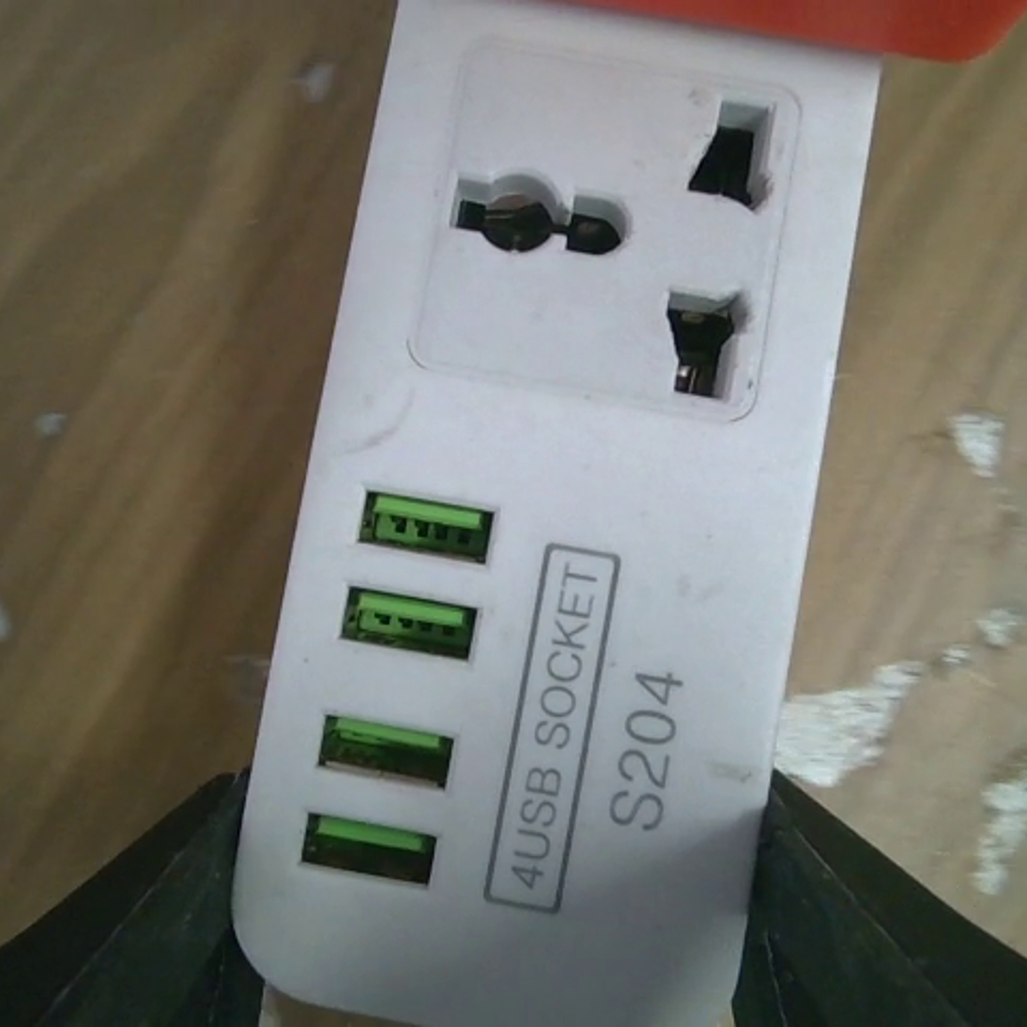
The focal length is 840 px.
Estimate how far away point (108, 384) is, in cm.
11.1
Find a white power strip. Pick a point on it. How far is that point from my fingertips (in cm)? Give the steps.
Where the fingertips would meet: at (497, 823), depth ~ 9.5 cm
White power strip: at (510, 779), depth ~ 7.9 cm
Ahead = object depth - fingertip depth = 7.9 - 9.5 = -1.6 cm
Right of the fingertips ~ 0.1 cm
Down from the fingertips ~ -1.0 cm
Straight-line distance = sqrt(ahead**2 + right**2 + down**2) = sqrt((-1.6)**2 + 0.1**2 + (-1.0)**2) = 1.9 cm
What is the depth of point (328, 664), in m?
0.08
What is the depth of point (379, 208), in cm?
8.1
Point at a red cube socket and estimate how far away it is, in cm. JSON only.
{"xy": [944, 31], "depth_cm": 7.7}
